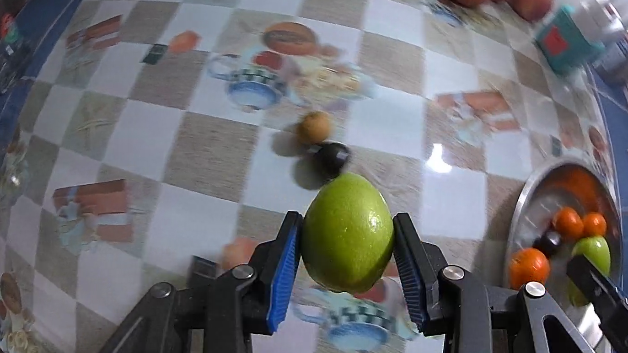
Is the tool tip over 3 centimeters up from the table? Yes.
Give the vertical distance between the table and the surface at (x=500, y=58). About 0.0 centimeters.
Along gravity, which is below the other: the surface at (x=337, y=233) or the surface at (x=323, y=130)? The surface at (x=323, y=130).
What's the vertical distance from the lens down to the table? About 19.9 centimeters.
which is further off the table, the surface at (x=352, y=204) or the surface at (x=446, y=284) The surface at (x=446, y=284).
